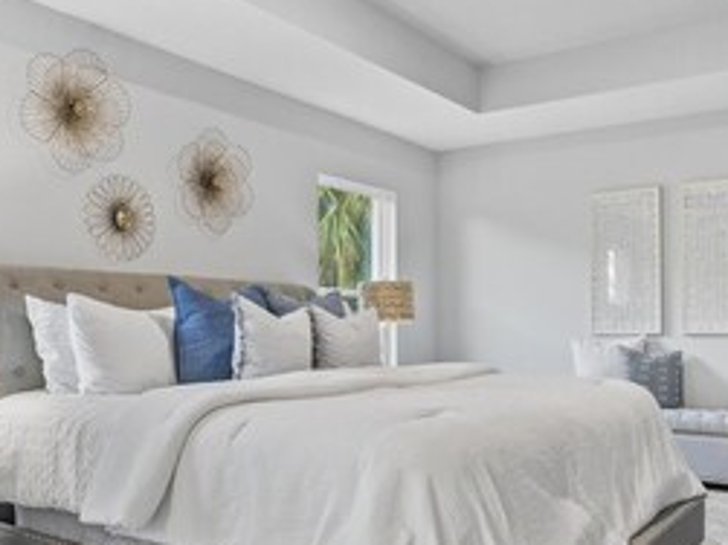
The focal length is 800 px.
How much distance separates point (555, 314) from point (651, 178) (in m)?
1.18

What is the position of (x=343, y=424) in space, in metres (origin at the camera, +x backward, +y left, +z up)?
(-2.19, 0.05, -0.43)

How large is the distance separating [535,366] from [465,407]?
11.8 feet

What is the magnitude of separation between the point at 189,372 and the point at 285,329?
18.3 inches

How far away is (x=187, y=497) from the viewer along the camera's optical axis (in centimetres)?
234

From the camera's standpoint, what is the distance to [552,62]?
513cm

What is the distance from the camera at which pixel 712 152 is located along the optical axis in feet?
17.2

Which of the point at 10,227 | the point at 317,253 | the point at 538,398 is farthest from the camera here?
the point at 317,253

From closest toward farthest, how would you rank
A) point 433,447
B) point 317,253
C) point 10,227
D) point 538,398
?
point 433,447, point 538,398, point 10,227, point 317,253

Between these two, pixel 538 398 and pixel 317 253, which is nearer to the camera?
pixel 538 398

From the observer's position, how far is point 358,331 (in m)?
3.98

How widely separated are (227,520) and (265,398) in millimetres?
465

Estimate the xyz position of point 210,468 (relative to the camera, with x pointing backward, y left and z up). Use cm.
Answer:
(-232, 44, -58)

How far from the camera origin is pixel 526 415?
2448 millimetres

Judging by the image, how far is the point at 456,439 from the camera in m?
2.07

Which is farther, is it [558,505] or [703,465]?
[703,465]

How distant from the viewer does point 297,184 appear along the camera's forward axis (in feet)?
16.7

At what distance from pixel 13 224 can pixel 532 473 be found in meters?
2.52

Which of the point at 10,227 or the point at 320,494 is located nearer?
the point at 320,494

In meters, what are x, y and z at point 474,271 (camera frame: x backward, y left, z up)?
(-6.29, -0.88, -0.01)

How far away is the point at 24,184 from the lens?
3.62 m

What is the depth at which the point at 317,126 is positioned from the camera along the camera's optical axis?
5.29m

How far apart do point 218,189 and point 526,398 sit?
2409 mm
